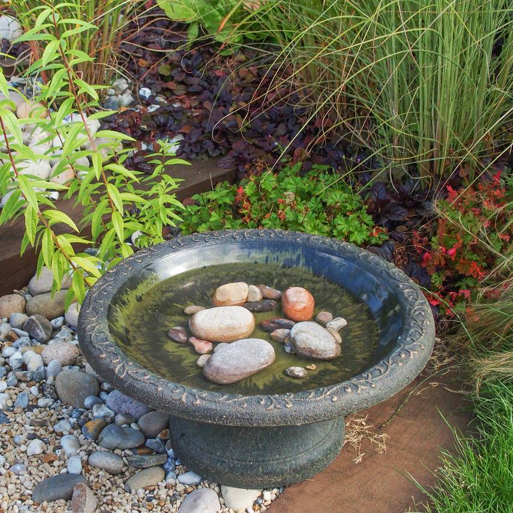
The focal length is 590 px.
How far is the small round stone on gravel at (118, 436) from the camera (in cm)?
234.2
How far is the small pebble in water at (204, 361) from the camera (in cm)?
200.2
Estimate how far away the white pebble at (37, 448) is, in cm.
231.2
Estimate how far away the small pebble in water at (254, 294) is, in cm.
227.0
